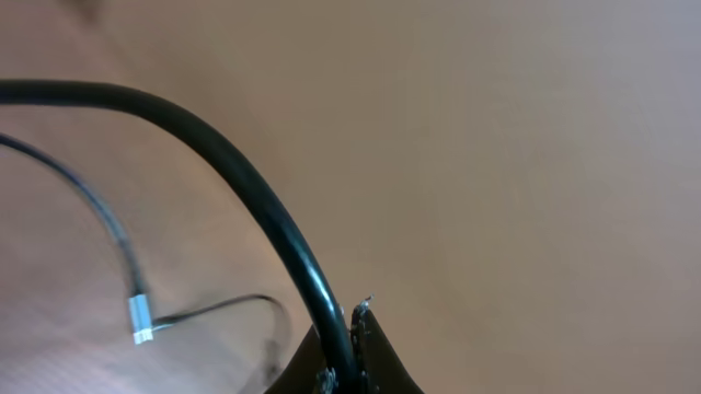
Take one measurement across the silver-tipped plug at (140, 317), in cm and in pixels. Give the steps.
Actual size: about 4.9 cm
Edge pixels: (137, 295), (144, 340)
Size in pixels = sqrt((144 - 137)^2 + (340 - 295)^2) = 46 px
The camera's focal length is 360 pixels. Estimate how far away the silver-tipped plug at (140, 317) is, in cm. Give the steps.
Distance from the camera = focal length * actual size / size in pixels = 360 * 4.9 / 46 = 38.3 cm
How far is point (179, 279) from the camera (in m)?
0.432
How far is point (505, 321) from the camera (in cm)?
48.8
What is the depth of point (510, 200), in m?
0.393
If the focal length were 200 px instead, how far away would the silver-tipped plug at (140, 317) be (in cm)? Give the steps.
Distance from the camera = focal length * actual size / size in pixels = 200 * 4.9 / 46 = 21.3 cm
